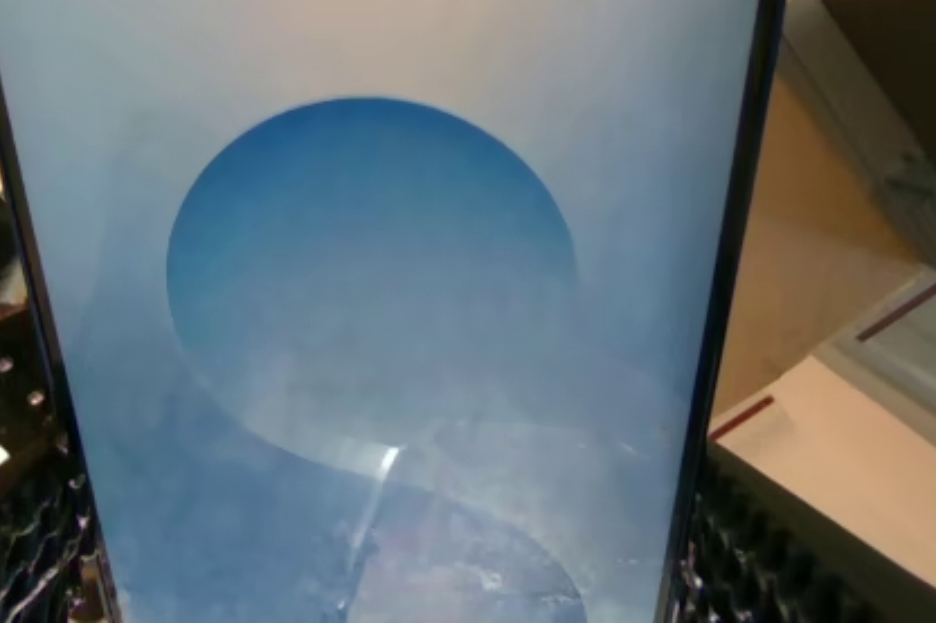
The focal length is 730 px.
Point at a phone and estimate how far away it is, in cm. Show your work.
Location: (372, 39)
Opposite edges: (16, 218), (743, 218)
Span in the image = 743 - 16 = 727 px
Physical span ≈ 7.7 cm
Depth = focal length × physical span / span in the image = 730 × 7.7 / 727 = 7.7 cm
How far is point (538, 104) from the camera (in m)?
0.072
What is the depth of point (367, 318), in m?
0.081
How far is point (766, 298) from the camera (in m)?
0.885
